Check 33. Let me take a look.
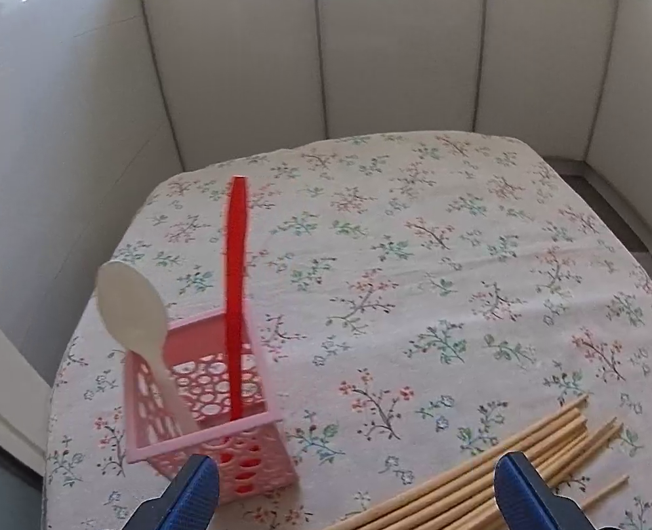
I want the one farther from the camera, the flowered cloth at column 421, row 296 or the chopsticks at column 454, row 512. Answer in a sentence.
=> The more distant is the flowered cloth.
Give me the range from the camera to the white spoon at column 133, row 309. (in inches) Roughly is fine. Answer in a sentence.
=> The white spoon at column 133, row 309 sits about 8 inches away.
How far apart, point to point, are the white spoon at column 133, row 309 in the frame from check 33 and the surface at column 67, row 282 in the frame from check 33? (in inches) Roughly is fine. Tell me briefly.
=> About 17 inches, straight-line.
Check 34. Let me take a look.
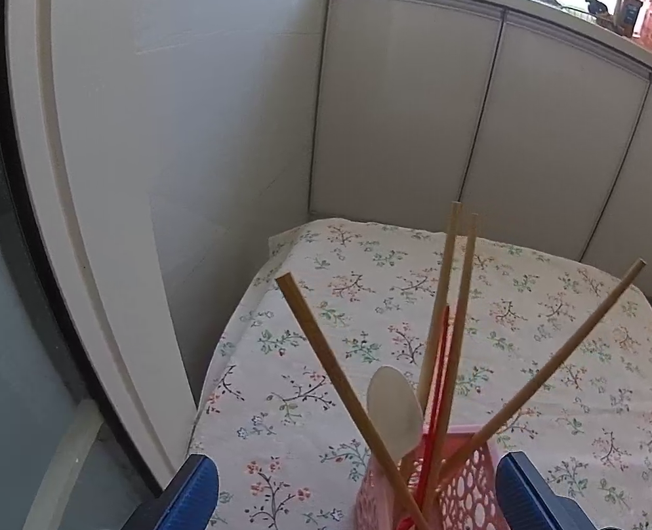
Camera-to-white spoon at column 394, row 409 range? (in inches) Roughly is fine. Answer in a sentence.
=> The depth is 8 inches.
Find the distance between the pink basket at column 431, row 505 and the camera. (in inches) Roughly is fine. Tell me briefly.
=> Depth: 8 inches.
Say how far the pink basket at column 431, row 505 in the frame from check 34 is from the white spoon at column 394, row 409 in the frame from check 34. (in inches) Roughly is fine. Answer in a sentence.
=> It's about 3 inches.
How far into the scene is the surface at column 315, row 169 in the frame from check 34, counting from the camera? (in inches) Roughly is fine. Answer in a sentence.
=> I'd say 43 inches.
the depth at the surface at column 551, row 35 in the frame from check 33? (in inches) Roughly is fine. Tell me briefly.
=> Estimated at 33 inches.
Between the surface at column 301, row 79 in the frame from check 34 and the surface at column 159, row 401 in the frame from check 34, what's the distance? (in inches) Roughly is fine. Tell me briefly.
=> Roughly 31 inches.
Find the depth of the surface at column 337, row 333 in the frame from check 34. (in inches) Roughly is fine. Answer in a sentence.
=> I'd say 17 inches.
